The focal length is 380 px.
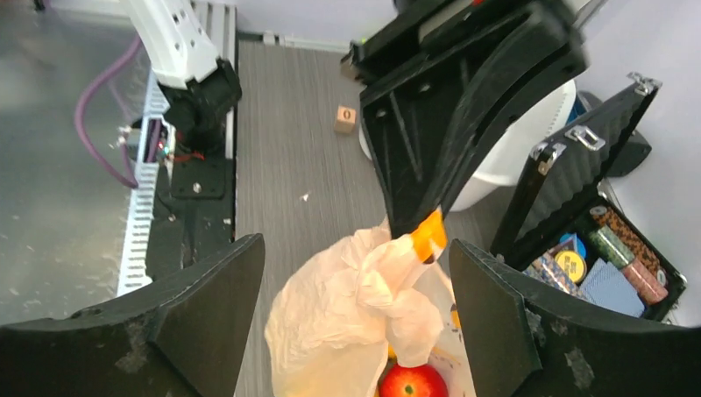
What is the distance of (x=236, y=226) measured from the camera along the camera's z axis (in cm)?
52.5

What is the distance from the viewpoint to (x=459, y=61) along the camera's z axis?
0.166m

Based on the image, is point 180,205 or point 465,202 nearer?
point 180,205

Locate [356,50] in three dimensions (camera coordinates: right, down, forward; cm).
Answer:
(0.3, -7.5, 19.1)

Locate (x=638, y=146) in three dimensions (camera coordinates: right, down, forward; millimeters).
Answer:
(520, -93, 664)

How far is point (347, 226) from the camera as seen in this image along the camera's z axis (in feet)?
1.849

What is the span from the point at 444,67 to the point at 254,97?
52.4 centimetres

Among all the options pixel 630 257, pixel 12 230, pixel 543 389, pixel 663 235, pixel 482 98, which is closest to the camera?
pixel 543 389

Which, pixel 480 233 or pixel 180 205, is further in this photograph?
pixel 480 233

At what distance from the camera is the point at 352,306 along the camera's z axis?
25.4 centimetres

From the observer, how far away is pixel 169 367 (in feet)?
0.261

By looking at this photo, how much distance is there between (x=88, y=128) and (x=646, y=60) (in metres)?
0.956

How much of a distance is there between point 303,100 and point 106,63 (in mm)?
310

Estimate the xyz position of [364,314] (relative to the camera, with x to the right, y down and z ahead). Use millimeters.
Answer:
(10, 75, 246)

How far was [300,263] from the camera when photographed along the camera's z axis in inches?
20.51

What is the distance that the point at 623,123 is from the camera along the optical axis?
54.6 cm

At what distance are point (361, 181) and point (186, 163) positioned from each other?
10.22 inches

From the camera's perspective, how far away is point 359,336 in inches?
9.86

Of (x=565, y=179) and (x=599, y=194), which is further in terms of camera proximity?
(x=599, y=194)

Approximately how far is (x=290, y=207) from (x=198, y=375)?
0.468 metres

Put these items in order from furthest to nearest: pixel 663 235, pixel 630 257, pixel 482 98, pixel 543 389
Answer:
pixel 663 235 > pixel 630 257 > pixel 482 98 > pixel 543 389

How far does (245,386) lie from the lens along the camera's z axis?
0.436 m

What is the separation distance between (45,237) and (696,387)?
58.3 cm
